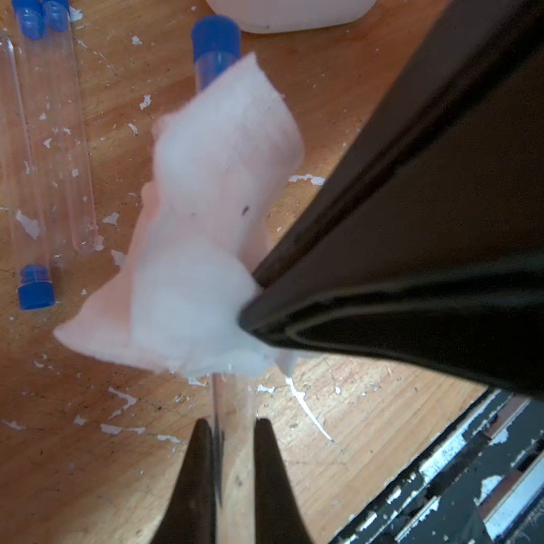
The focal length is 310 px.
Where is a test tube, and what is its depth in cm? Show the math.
Pixel: (14, 152)
Edge pixels: (1, 31), (38, 308)
Size in the image = √((38 - 1)² + (308 - 31)²) = 279 px
True size ≈ 17.0 cm
Distance = focal length · true size / size in the image = 310 · 17.0 / 279 = 18.9 cm
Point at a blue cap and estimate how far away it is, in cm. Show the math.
Pixel: (36, 286)
Edge pixels: (32, 264), (38, 309)
Size in the image = √((38 - 32)² + (309 - 264)²) = 45 px
True size ≈ 2.3 cm
Distance = focal length · true size / size in the image = 310 · 2.3 / 45 = 15.8 cm
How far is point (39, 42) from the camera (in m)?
0.20
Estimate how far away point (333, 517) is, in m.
0.17
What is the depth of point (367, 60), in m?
0.24
